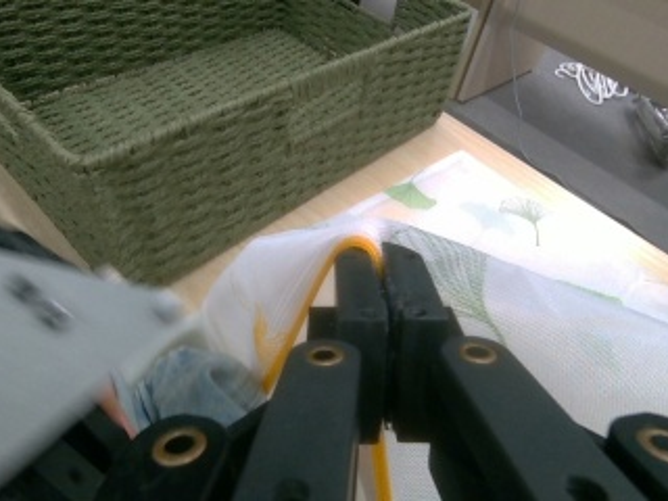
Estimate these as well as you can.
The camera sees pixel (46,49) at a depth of 40.8 centimeters.
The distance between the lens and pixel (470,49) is 163.6 centimeters.
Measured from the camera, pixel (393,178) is 42.9 centimeters away.
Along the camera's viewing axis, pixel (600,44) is 135.5 centimeters out.
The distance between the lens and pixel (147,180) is 25.7 centimeters.
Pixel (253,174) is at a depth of 32.3 centimeters.
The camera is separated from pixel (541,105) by 189.4 centimeters.
